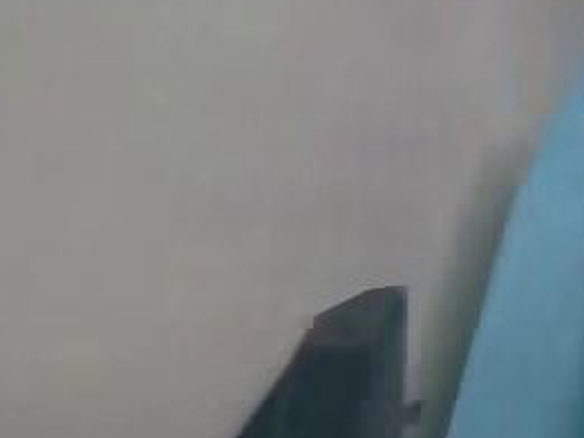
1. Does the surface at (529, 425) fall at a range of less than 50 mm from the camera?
No.
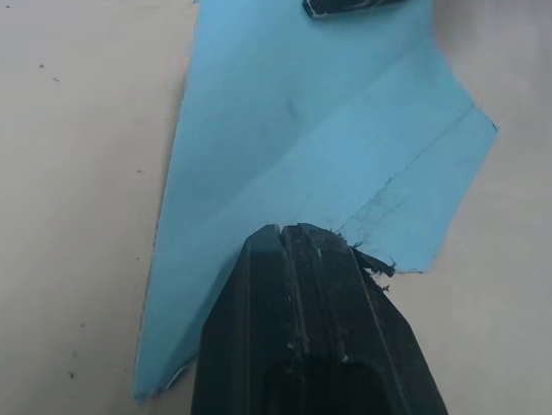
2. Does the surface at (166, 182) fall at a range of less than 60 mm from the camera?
No.
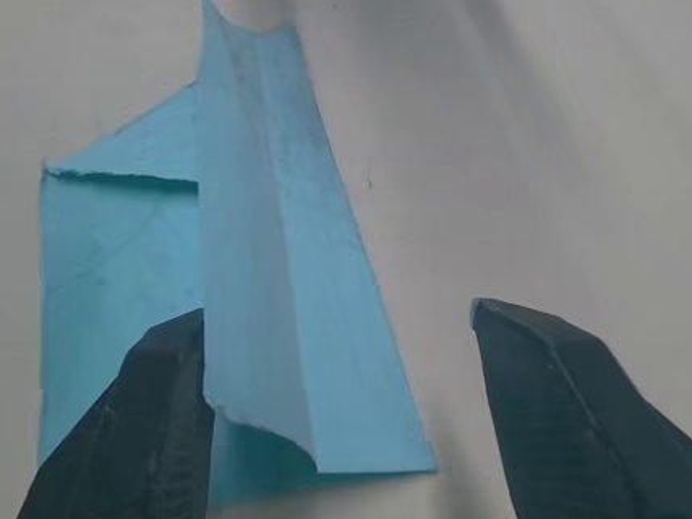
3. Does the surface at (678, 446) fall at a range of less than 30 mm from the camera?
No.
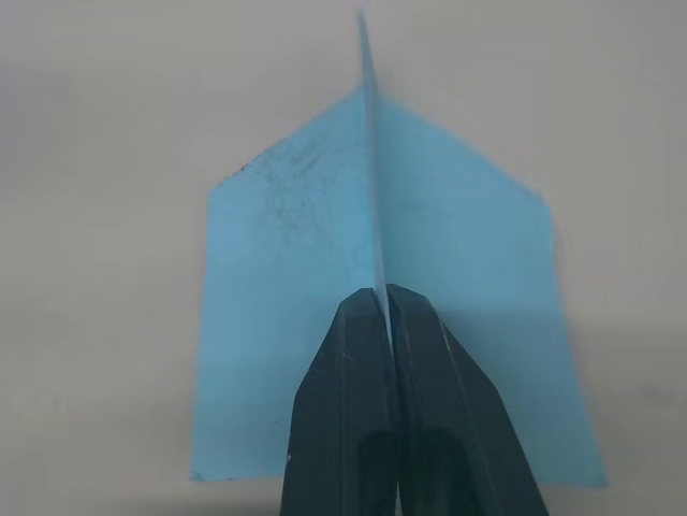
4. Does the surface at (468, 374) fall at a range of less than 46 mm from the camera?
No.
